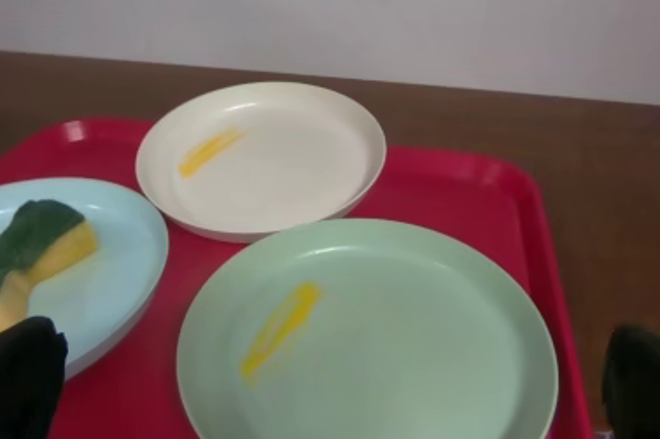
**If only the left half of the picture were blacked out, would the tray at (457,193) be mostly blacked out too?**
no

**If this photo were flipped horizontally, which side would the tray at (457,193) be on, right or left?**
left

